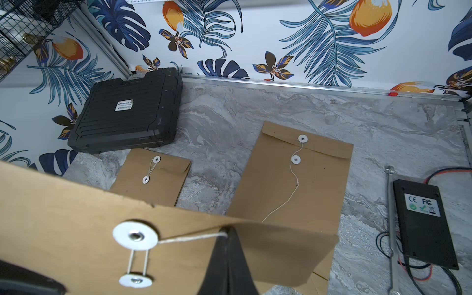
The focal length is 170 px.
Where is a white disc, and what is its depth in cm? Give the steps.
Position in the image: (133, 235)
Edges: (112, 231), (158, 240)
Size in the image = sqrt((158 - 112)^2 + (240 - 231)^2) = 47 px
True size ≈ 2.5 cm
Distance = focal length * true size / size in the image = 170 * 2.5 / 47 = 9.0 cm
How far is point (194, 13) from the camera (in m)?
0.488
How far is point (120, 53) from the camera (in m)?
0.749
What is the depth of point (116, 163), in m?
0.564
